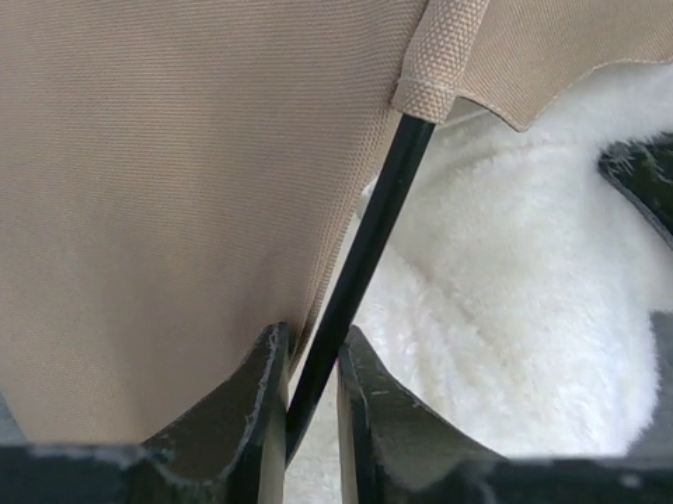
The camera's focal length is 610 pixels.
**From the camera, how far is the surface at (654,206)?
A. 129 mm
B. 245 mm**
B

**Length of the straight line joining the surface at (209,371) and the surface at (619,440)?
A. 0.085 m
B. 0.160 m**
B

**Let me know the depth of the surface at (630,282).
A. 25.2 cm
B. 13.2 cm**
A

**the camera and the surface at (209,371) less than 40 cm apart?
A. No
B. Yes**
B

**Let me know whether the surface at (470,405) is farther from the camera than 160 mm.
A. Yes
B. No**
A

